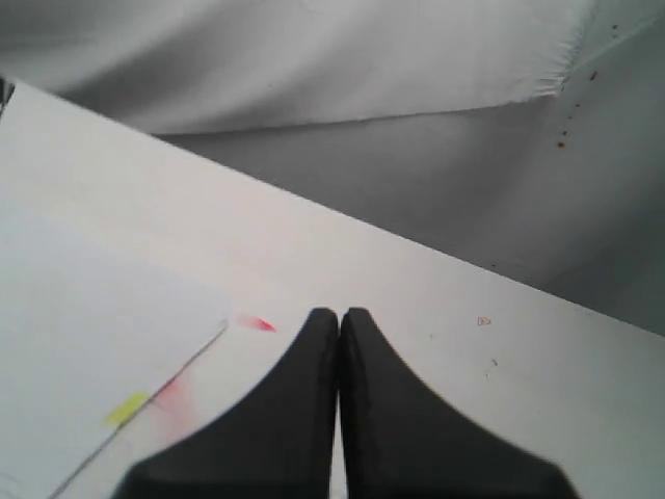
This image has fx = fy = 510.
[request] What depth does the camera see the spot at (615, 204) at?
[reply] 0.865 meters
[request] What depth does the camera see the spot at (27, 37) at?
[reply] 1.042 meters
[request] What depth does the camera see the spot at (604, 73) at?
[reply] 0.815 meters
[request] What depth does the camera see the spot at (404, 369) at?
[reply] 0.088 meters
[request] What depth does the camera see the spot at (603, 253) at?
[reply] 0.892 meters
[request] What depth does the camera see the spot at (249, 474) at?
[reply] 0.053 meters
